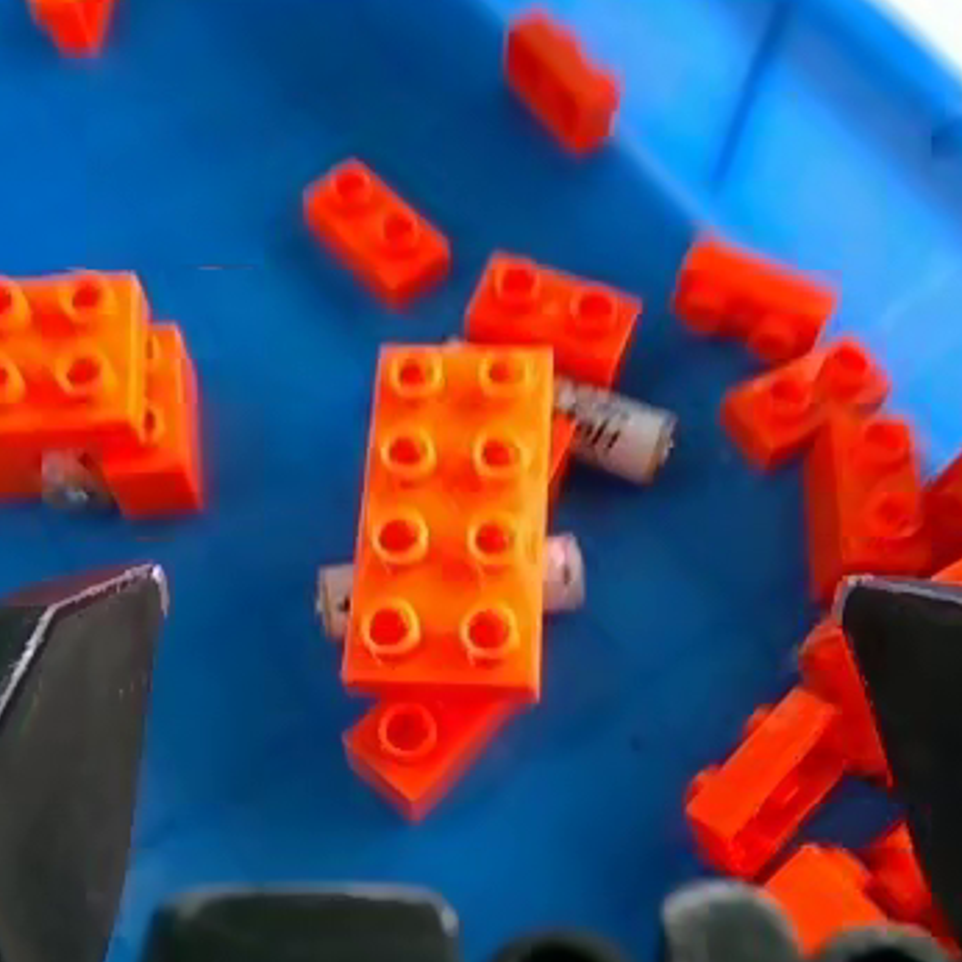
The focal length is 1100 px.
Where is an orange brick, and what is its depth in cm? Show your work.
Location: (415, 746)
Edge pixels: (394, 699), (465, 765)
Span in pixels = √((465 − 394)² + (765 − 699)²) = 97 px
True span ≈ 1.6 cm
Depth = focal length × true span / span in pixels = 1100 × 1.6 / 97 = 18.1 cm
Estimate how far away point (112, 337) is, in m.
0.192
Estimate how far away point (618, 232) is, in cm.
23.8
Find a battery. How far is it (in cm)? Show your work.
Location: (624, 435)
Edge pixels: (595, 466), (620, 395)
Span in pixels = √((620 − 595)² + (466 − 395)²) = 75 px
True span ≈ 1.4 cm
Depth = focal length × true span / span in pixels = 1100 × 1.4 / 75 = 20.5 cm
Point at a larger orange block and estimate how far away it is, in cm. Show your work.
Location: (446, 610)
Edge pixels: (362, 516), (543, 526)
Span in pixels = √((543 − 362)² + (526 − 516)²) = 181 px
True span ≈ 2.9 cm
Depth = focal length × true span / span in pixels = 1100 × 2.9 / 181 = 17.6 cm
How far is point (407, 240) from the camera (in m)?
0.224
